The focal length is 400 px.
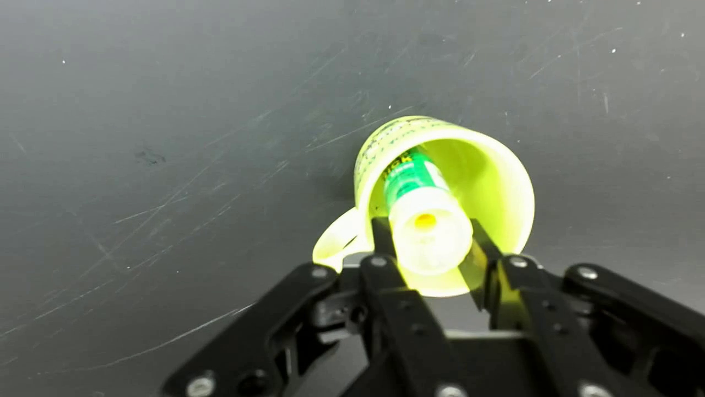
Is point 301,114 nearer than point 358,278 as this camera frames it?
No

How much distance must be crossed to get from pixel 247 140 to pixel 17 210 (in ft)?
0.56

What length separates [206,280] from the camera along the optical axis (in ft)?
1.01

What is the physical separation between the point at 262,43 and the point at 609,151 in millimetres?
253

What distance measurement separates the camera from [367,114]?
27.7cm

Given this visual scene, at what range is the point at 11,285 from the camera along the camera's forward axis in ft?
1.00

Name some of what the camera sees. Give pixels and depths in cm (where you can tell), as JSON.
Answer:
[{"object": "glue stick", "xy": [413, 176], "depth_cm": 17.8}, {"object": "mug", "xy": [509, 187]}]

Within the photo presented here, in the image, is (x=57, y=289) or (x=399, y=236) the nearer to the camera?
(x=399, y=236)

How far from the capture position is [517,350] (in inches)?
3.61

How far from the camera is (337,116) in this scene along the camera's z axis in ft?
0.91

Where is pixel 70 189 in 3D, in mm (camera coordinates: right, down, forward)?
(-199, -7, 284)

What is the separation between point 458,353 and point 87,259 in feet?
1.00

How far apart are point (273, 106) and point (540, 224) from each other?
0.21 m

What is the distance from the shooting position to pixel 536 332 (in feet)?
0.29

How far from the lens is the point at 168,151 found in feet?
0.92

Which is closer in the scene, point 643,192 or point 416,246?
point 416,246

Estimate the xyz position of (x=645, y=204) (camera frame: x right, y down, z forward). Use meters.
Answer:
(0.218, 0.003, 0.304)

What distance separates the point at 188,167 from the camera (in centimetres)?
28.3
